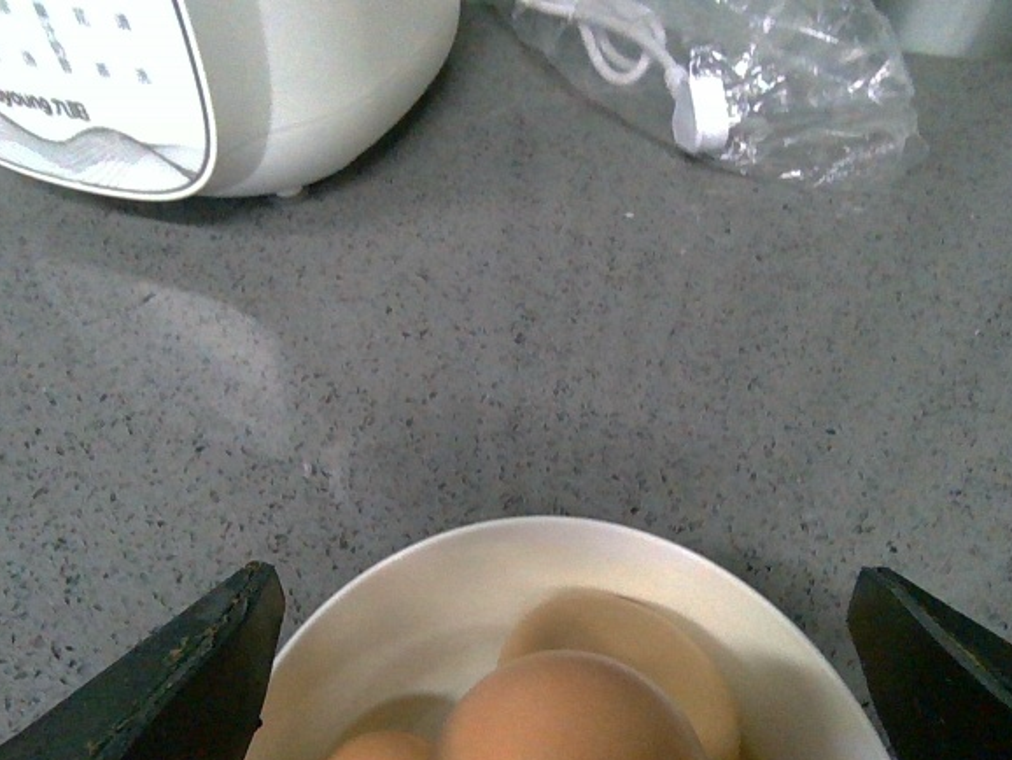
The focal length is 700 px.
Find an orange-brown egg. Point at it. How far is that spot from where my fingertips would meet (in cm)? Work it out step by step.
Where the fingertips would meet: pixel (553, 585), depth ~ 10.0 cm
Orange-brown egg: pixel (561, 748), depth ~ 8.2 cm
Forward = object depth - fingertip depth = 8.2 - 10.0 = -1.8 cm
Right of the fingertips ~ -0.1 cm
Down from the fingertips ~ 1.5 cm
Total distance = sqrt(forward**2 + right**2 + down**2) = sqrt((-1.8)**2 + (-0.1)**2 + 1.5**2) = 2.3 cm
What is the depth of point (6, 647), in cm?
18.0
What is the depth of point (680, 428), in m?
0.224
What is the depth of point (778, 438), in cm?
22.2
